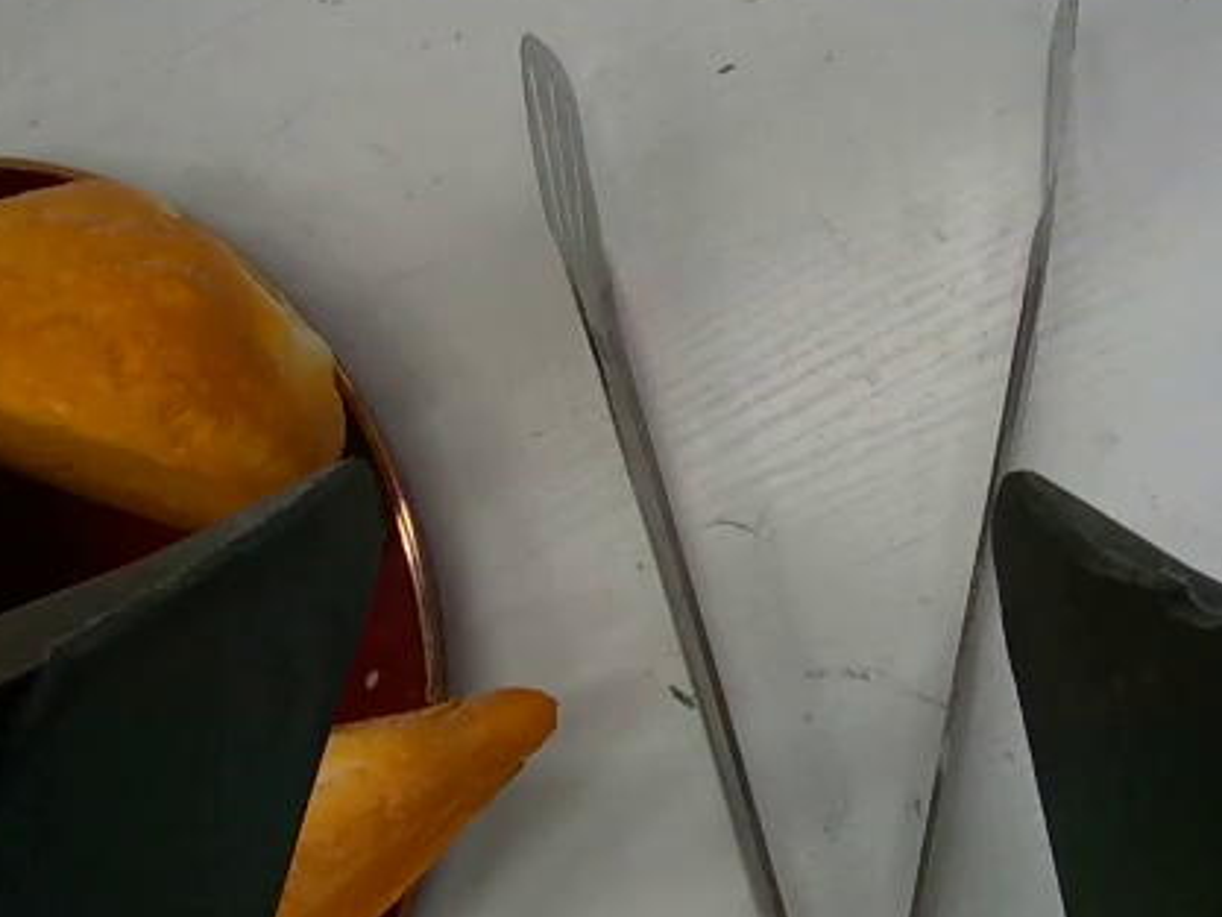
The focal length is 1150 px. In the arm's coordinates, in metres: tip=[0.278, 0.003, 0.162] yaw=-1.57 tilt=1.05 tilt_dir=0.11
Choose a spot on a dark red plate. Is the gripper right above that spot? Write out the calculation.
Dark red plate: at (414, 651)
Going straight down, the gripper lands at: (820, 524)
Offset right in the image ≈ -0.107 m
Offset up in the image ≈ -0.033 m
Image right, in the arm's axes = (cos(yaw), sin(yaw)) = (cos(-1.57), sin(-1.57)) = (0.001, -1.000)
Image up, in the arm's axes = (-sin(yaw), cos(yaw)) = (1.000, 0.001)
Move = offset right × image right + offset up × image up = -0.107 × (0.001, -1.000) + (-0.033) × (1.000, 0.001) = (-0.033, 0.107) m
Target = tip + move = (0.278, 0.003) + (-0.033, 0.107) = (0.245, 0.110) m
Distance to move = √((-0.033)² + 0.107²) = 0.112 m
Lined up (within 0.02 m)? 0.112 ≥ 0.02, so no
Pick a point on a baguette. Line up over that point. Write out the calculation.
Baguette: at (382, 810)
Going straight down, the gripper lands at: (820, 524)
Offset right in the image ≈ -0.083 m
Offset up in the image ≈ -0.060 m
Image right, in the arm's axes = (cos(yaw), sin(yaw)) = (cos(-1.57), sin(-1.57)) = (0.001, -1.000)
Image up, in the arm's axes = (-sin(yaw), cos(yaw)) = (1.000, 0.001)
Move = offset right × image right + offset up × image up = -0.083 × (0.001, -1.000) + (-0.060) × (1.000, 0.001) = (-0.060, 0.083) m
Target = tip + move = (0.278, 0.003) + (-0.060, 0.083) = (0.218, 0.086) m
Distance to move = √((-0.060)² + 0.083²) = 0.102 m
Lined up already (within 0.02 m)? 0.102 ≥ 0.02, so no
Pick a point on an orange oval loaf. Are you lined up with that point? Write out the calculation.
Orange oval loaf: at (89, 341)
Going straight down, the gripper lands at: (820, 524)
Offset right in the image ≈ -0.128 m
Offset up in the image ≈ 0.033 m
Image right, in the arm's axes = (cos(yaw), sin(yaw)) = (cos(-1.57), sin(-1.57)) = (0.001, -1.000)
Image up, in the arm's axes = (-sin(yaw), cos(yaw)) = (1.000, 0.001)
Move = offset right × image right + offset up × image up = -0.128 × (0.001, -1.000) + 0.033 × (1.000, 0.001) = (0.033, 0.128) m
Target = tip + move = (0.278, 0.003) + (0.033, 0.128) = (0.311, 0.131) m
Distance to move = √(0.033² + 0.128²) = 0.132 m
Lined up (within 0.02 m)? 0.132 ≥ 0.02, so no
